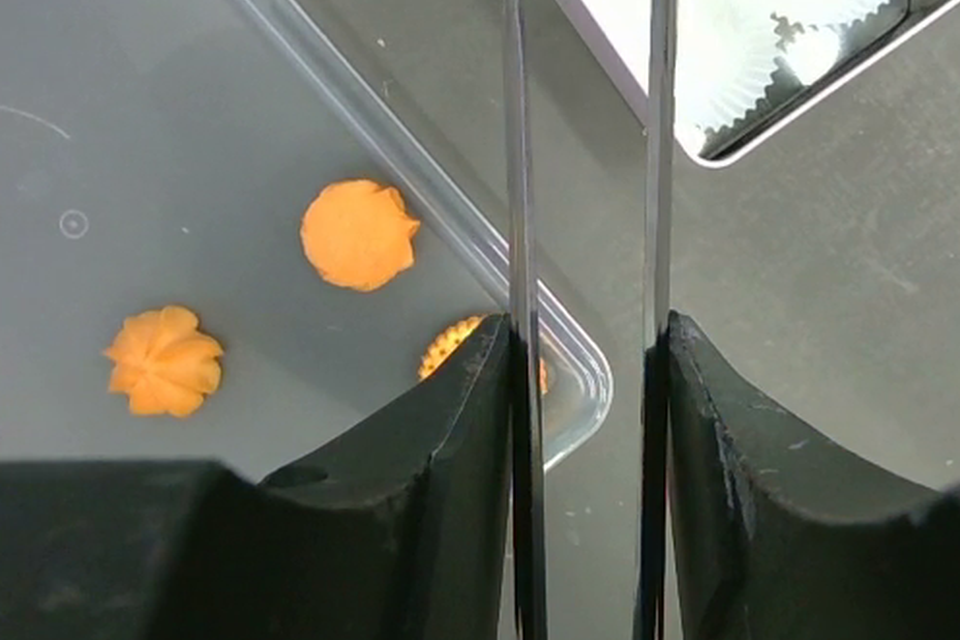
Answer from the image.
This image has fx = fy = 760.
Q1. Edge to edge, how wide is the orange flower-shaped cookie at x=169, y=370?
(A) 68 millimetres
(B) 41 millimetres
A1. B

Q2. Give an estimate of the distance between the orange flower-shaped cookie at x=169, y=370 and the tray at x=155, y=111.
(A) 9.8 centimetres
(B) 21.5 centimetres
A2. A

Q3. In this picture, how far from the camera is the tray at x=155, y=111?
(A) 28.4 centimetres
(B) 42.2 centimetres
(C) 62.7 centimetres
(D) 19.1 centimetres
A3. A

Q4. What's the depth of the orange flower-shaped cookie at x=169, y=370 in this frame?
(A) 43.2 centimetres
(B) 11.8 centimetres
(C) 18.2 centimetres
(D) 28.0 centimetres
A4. D

